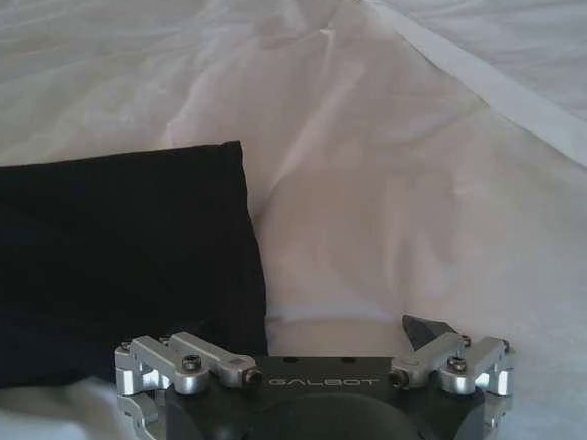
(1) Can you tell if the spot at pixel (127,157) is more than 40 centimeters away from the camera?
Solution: no
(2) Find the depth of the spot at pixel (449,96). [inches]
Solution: 15.5 inches
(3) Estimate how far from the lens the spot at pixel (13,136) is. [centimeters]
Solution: 33.5 centimeters
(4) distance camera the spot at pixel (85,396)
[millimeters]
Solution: 189 millimeters
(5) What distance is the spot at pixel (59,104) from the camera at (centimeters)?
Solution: 37.6 centimeters
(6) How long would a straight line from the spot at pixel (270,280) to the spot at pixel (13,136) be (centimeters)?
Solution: 27.1 centimeters
